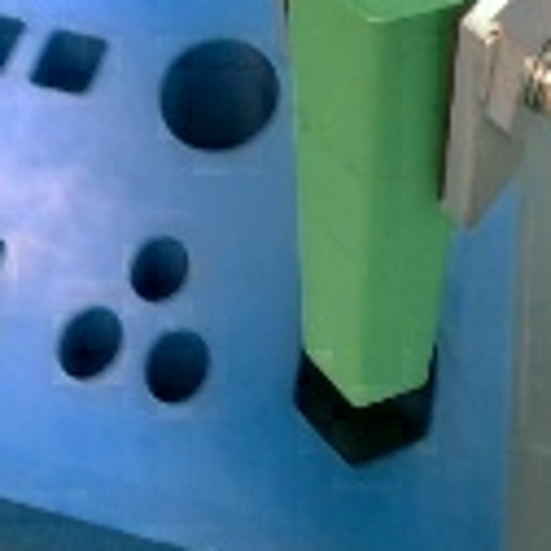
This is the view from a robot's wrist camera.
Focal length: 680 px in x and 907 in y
Q1. Let me check the distance from point x=2, y=343 to point x=391, y=229. Use cm. Tell me briefly.
A1. ~12.5 cm

Q2. checking depth order, point x=356, y=430 or point x=107, y=15 nearer the camera? Answer in a sentence.
A2. The nearer one is point x=356, y=430.

Q3. Camera-to-point x=325, y=500 range in cm? Tell me briefly.
A3. 18.3 cm or so.

Q4. Which is further into the scene, point x=391, y=229 or point x=491, y=505? Answer in a sentence.
A4. It's point x=491, y=505.

Q5. What's the depth to point x=194, y=421 in cm? Tell me briefly.
A5. About 19.3 cm.

Q6. Guess how far point x=2, y=343 is from the lens. Use cm. Tell me briefly.
A6. 20.6 cm from the camera.

Q7. Estimate the distance that separates point x=491, y=505 and point x=356, y=430. Use cm. Tell me briefly.
A7. Straight line: 4.0 cm.

